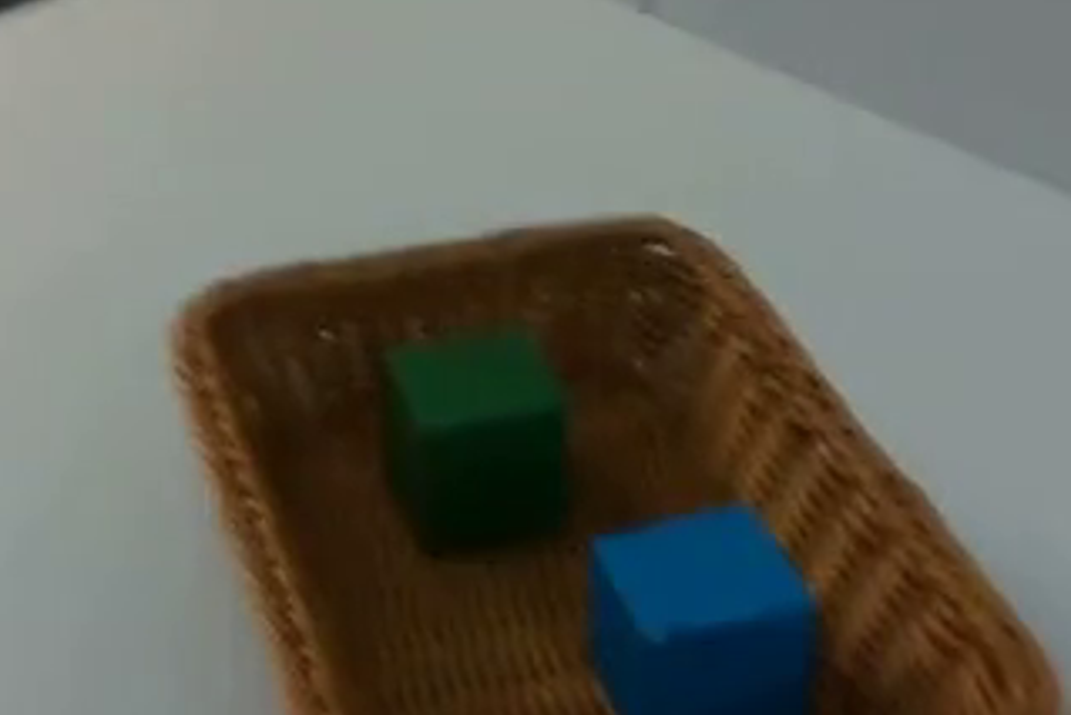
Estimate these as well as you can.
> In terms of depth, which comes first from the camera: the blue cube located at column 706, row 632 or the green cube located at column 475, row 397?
The blue cube
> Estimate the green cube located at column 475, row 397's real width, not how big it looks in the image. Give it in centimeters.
5.9 cm
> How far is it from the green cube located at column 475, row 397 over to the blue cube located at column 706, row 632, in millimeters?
127 mm
